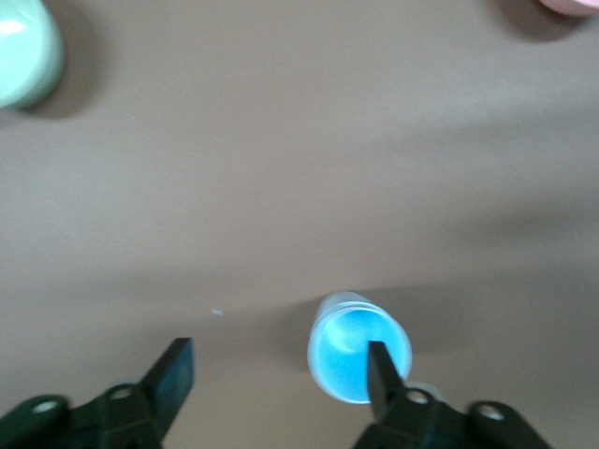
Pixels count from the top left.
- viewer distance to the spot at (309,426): 41.1 cm.
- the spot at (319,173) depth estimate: 39.1 cm.
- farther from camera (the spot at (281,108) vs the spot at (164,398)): The spot at (281,108).
